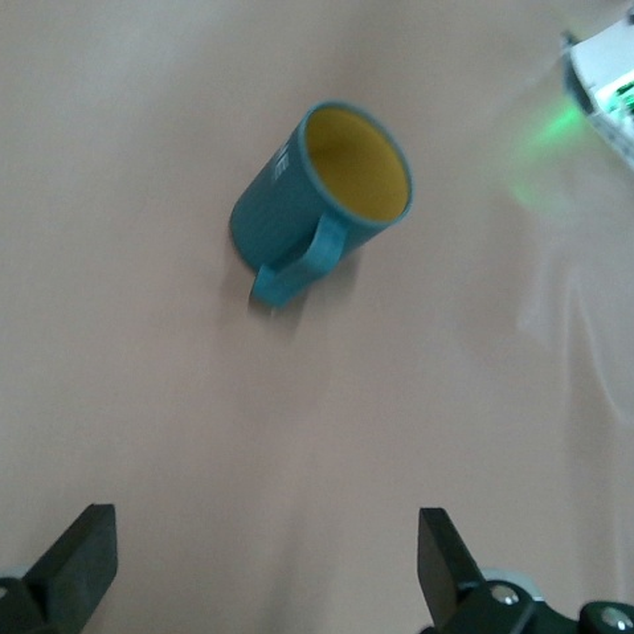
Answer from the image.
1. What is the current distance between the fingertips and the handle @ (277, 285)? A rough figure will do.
Distance is 0.16 m.
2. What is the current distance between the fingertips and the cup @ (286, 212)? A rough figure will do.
Distance is 0.18 m.
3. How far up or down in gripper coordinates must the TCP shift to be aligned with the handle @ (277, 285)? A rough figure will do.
Go 0.07 m up.
